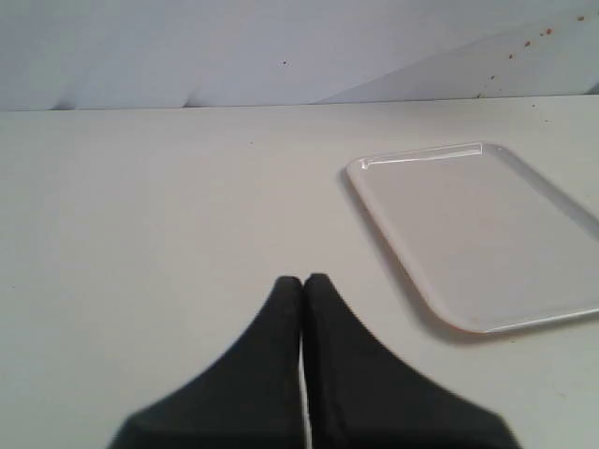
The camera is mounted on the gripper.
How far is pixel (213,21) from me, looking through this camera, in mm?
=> 554 millimetres or so.
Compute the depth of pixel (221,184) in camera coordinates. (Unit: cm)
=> That's 47.6 centimetres.
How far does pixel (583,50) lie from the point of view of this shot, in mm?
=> Its depth is about 648 millimetres.
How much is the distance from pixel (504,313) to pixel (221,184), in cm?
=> Close to 28.6 centimetres.
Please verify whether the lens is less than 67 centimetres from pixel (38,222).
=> Yes
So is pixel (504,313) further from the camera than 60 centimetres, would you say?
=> No
